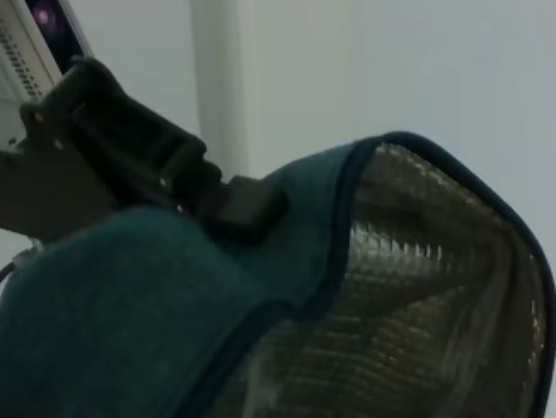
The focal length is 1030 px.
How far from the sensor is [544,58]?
634 mm

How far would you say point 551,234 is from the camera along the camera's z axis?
0.647 meters

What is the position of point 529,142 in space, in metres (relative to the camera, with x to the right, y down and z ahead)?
(0.159, -0.042, 0.658)

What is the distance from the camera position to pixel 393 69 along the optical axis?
2.627 feet

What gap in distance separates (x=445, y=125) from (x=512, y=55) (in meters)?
0.093

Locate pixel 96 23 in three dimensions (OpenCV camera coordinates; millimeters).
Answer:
(-218, -222, 1257)

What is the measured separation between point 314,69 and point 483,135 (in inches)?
10.23

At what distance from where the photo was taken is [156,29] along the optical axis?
1.246 meters

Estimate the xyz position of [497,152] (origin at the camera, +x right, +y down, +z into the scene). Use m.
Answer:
(0.146, -0.037, 0.690)

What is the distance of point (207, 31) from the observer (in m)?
1.189

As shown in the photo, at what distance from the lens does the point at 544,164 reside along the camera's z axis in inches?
25.45

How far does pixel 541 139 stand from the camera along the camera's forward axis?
647 millimetres

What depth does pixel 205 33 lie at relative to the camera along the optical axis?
47.03 inches

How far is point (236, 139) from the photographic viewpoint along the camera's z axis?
1133 mm

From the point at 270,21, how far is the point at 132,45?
297mm

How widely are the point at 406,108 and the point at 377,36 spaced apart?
2.62 inches
